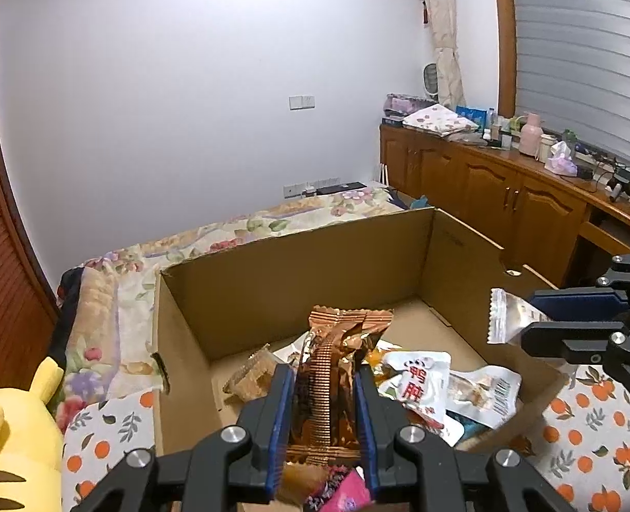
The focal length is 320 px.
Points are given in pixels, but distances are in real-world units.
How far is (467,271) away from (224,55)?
5.982 feet

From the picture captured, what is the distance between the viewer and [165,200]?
177.7 centimetres

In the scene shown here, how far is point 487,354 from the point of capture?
29.0 cm

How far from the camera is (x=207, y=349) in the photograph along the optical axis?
0.308 meters

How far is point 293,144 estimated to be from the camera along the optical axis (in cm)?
195.4

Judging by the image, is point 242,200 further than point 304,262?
Yes

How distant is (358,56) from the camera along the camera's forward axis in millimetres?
1801

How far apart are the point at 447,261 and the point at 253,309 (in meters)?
0.217

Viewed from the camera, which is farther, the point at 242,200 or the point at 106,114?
the point at 242,200

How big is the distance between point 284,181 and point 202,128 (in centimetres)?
65.3

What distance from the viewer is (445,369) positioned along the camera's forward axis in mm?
255

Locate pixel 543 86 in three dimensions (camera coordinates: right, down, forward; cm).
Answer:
(125.7, -101.0, 124.4)

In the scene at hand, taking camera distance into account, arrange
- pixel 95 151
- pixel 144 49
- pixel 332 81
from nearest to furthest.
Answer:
1. pixel 144 49
2. pixel 95 151
3. pixel 332 81

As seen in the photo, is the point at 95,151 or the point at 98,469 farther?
the point at 95,151

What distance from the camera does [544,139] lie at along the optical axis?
1184mm

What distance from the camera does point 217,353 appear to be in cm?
31.5

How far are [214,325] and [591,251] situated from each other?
158.6 cm

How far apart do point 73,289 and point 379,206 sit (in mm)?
1211

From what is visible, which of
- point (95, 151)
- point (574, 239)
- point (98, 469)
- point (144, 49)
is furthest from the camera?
point (95, 151)

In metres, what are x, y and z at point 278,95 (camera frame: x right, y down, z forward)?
(-0.229, -0.989, 1.762)

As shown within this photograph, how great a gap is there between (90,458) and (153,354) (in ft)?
0.602

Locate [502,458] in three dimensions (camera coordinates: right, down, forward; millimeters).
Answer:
(47, 49, 57)

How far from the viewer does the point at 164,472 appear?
2.31 inches
